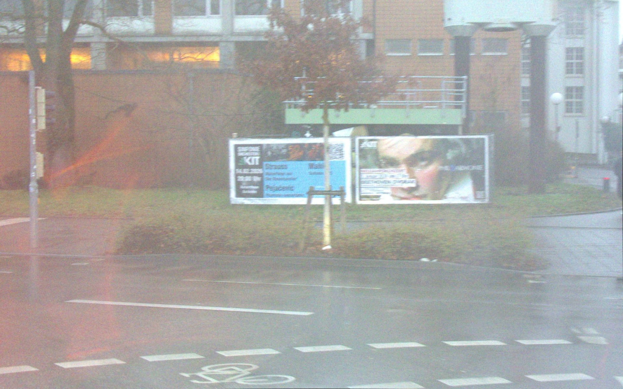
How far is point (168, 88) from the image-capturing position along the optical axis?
1760 inches

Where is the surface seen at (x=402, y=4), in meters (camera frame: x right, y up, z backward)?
(4.77, 9.43, -56.75)

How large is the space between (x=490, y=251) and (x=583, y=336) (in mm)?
8210

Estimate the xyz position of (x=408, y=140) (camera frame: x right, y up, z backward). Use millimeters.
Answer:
(2540, 1281, -28671)

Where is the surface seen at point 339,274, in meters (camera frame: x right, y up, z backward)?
(0.53, -1.45, -19.27)

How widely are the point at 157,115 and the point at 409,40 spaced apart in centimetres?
1719

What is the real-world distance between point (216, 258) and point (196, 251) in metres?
0.66

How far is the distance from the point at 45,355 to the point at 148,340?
127 cm

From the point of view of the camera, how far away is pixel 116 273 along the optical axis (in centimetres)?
2056

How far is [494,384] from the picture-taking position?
8.37m

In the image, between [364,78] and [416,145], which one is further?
[416,145]

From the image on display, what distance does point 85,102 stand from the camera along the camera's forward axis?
3650cm

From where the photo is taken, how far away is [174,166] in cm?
4457

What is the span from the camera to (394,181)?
94.0 ft

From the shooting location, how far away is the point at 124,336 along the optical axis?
10.6m

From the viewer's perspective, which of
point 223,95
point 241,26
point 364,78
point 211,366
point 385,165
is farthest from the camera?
point 241,26

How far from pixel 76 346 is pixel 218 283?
32.4ft

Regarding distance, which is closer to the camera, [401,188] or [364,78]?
[364,78]

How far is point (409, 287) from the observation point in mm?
18790

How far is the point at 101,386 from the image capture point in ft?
27.0

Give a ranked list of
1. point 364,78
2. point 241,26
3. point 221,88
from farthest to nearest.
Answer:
point 241,26 > point 221,88 > point 364,78

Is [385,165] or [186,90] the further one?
[186,90]

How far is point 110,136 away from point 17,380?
123 feet
